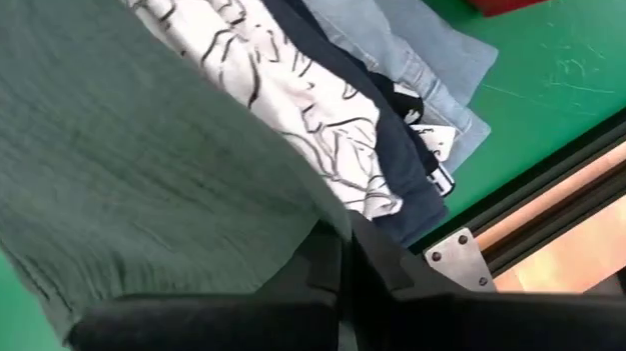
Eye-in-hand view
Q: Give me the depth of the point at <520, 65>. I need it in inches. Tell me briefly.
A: It's about 12.0 inches away.
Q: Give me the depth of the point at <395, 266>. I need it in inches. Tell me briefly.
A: It's about 2.7 inches away.
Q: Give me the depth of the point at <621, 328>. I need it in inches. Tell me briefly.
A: It's about 1.4 inches away.
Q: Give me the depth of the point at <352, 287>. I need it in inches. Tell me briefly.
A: It's about 3.5 inches away.
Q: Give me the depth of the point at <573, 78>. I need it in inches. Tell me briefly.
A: It's about 12.5 inches away.
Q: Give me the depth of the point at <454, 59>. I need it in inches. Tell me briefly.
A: It's about 10.0 inches away.
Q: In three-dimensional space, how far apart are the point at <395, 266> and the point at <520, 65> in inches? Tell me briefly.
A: 12.6 inches or so.
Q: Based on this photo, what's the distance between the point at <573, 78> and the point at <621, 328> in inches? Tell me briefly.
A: I'd say 14.8 inches.
